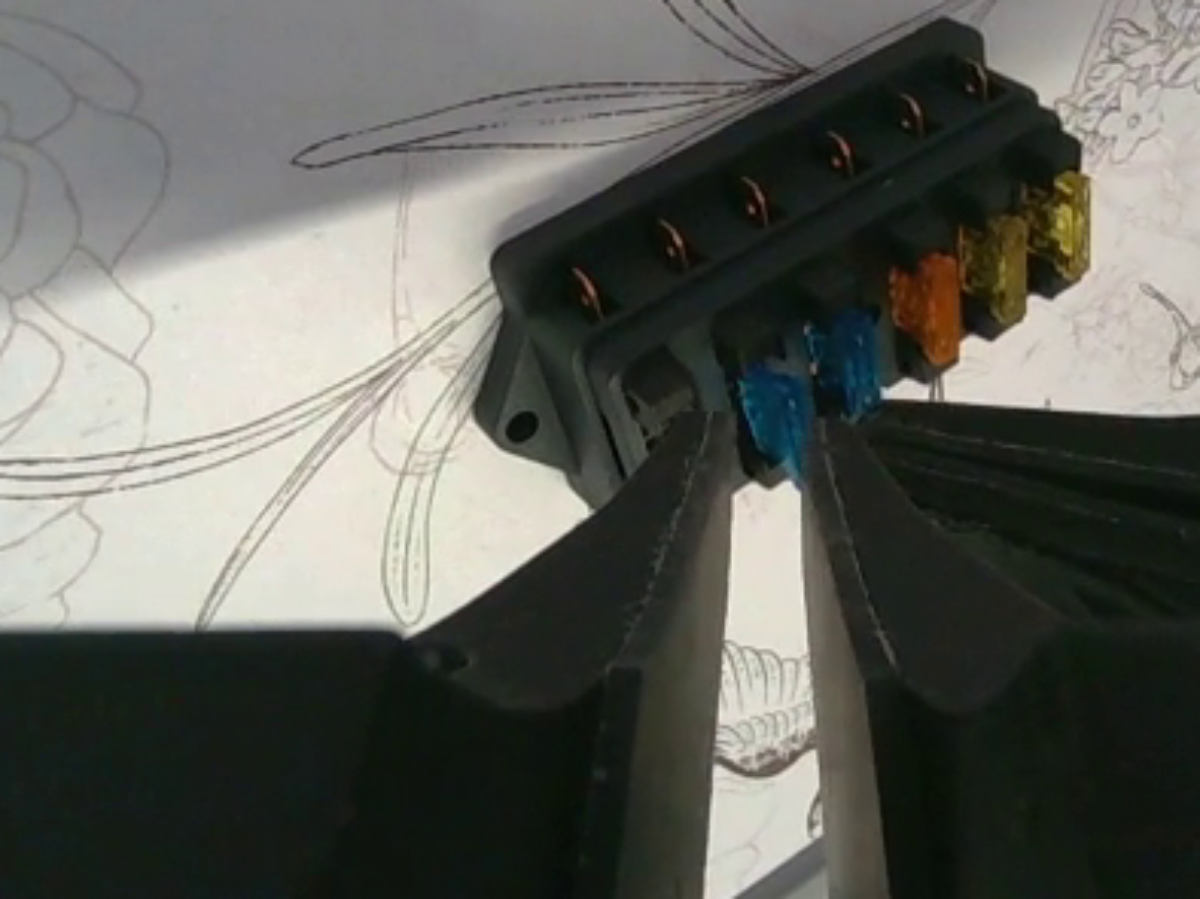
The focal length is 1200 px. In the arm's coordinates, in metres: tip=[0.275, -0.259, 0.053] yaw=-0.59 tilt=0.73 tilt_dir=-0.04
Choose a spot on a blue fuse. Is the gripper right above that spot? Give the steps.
Blue fuse: pixel (775, 397)
Where the gripper would land: (626, 358)
Offset right in the picture ≈ 0.017 m
Offset up in the picture ≈ -0.008 m
Picture right, in the arm's axes = (cos(yaw), sin(yaw)) = (cos(-0.59), sin(-0.59)) = (0.831, -0.556)
Picture up, in the arm's axes = (-sin(yaw), cos(yaw)) = (0.556, 0.831)
Move = offset right × picture right + offset up × picture up = 0.017 × (0.831, -0.556) + (-0.008) × (0.556, 0.831) = (0.010, -0.016) m
Target = tip + move = (0.275, -0.259) + (0.010, -0.016) = (0.285, -0.275) m
Length of the move = √(0.010² + (-0.016)²) = 0.019 m
Lined up (within 0.02 m)? 0.019 < 0.02, so yes
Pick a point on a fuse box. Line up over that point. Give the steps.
Fuse box: pixel (808, 260)
Where the gripper would land: (626, 358)
Offset right in the picture ≈ 0.031 m
Offset up in the picture ≈ 0.006 m
Picture right, in the arm's axes = (cos(yaw), sin(yaw)) = (cos(-0.59), sin(-0.59)) = (0.831, -0.556)
Picture up, in the arm's axes = (-sin(yaw), cos(yaw)) = (0.556, 0.831)
Move = offset right × picture right + offset up × picture up = 0.031 × (0.831, -0.556) + 0.006 × (0.556, 0.831) = (0.029, -0.012) m
Target = tip + move = (0.275, -0.259) + (0.029, -0.012) = (0.304, -0.271) m
Length of the move = √(0.029² + (-0.012)²) = 0.031 m
Lined up before moving (within 0.02 m)? 0.031 ≥ 0.02, so no
